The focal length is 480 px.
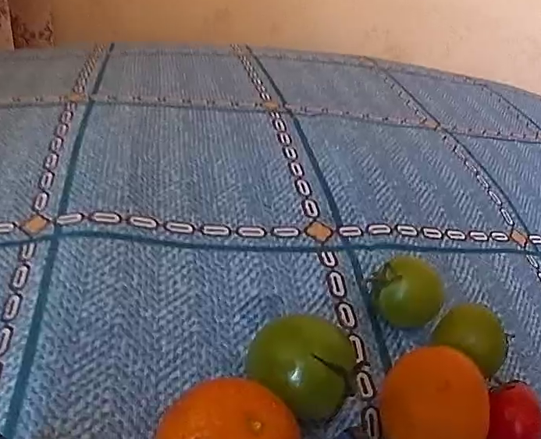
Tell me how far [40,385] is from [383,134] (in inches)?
10.27

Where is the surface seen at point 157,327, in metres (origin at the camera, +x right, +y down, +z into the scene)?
(-0.039, 0.037, 0.161)

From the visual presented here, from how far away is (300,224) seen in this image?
8.83 inches

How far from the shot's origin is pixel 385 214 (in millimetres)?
241

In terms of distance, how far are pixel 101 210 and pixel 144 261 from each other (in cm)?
3.7

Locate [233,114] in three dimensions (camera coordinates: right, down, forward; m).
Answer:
(-0.021, -0.067, 0.300)

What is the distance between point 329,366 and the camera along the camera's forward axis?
0.439 feet

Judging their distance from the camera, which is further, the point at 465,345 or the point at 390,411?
the point at 465,345

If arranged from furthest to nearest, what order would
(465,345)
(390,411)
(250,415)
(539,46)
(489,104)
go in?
1. (539,46)
2. (489,104)
3. (465,345)
4. (390,411)
5. (250,415)

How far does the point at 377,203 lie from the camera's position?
0.247m

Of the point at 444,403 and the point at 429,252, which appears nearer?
the point at 444,403

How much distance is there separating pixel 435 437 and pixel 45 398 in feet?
0.393

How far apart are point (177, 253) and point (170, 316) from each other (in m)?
0.034

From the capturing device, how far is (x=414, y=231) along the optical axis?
236 mm

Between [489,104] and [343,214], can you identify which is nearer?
[343,214]

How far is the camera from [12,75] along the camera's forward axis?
0.323m

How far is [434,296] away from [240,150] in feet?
0.445

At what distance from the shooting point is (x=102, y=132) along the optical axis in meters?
0.257

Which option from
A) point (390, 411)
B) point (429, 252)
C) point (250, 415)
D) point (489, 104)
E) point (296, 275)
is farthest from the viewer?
point (489, 104)

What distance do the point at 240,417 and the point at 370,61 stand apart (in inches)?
16.84

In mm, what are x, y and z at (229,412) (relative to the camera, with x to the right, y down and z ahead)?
(-9, 47, 110)

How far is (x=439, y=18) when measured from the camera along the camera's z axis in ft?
3.331

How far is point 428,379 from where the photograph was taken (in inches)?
5.33
